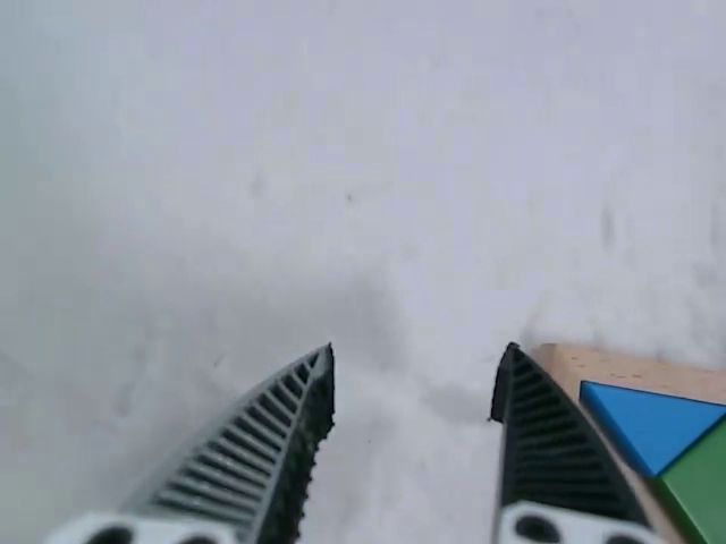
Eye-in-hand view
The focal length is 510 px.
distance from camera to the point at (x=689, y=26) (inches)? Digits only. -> 7
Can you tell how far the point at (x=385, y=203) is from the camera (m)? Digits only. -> 0.16
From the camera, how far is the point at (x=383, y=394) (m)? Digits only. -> 0.15
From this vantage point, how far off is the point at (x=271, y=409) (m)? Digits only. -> 0.10
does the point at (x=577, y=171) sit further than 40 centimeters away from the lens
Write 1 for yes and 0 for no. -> 0
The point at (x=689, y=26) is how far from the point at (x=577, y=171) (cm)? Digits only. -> 8
